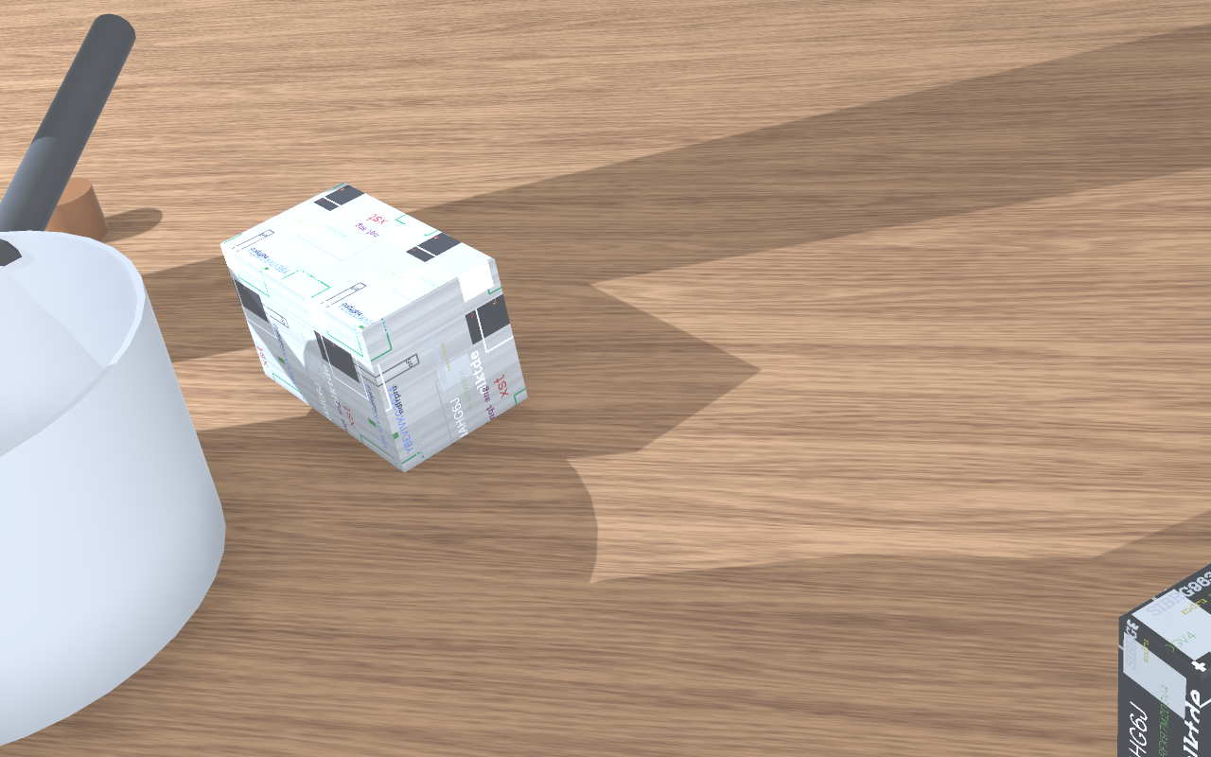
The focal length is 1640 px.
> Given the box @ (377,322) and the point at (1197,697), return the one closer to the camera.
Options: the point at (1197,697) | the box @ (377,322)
the point at (1197,697)
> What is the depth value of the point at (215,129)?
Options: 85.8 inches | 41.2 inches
41.2 inches
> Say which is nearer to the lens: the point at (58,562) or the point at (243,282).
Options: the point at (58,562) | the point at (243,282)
the point at (58,562)
